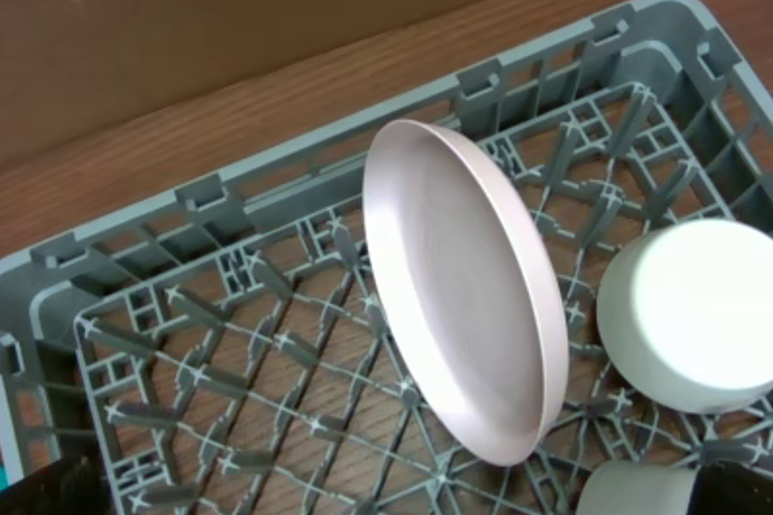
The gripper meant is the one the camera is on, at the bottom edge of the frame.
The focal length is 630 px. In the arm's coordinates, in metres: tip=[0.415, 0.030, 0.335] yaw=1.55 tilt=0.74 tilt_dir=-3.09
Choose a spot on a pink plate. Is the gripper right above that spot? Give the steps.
Pink plate: pixel (471, 295)
Where the gripper would land: (429, 469)
Offset right in the image ≈ 0.027 m
Offset up in the image ≈ 0.100 m
Image right, in the arm's axes = (cos(yaw), sin(yaw)) = (cos(1.55), sin(1.55)) = (0.021, 1.000)
Image up, in the arm's axes = (-sin(yaw), cos(yaw)) = (-1.000, 0.021)
Move = offset right × image right + offset up × image up = 0.027 × (0.021, 1.000) + 0.100 × (-1.000, 0.021) = (-0.099, 0.029) m
Target = tip + move = (0.415, 0.030) + (-0.099, 0.029) = (0.316, 0.059) m
Length of the move = √((-0.099)² + 0.029²) = 0.103 m
Lined up (within 0.02 m)? 0.103 ≥ 0.02, so no
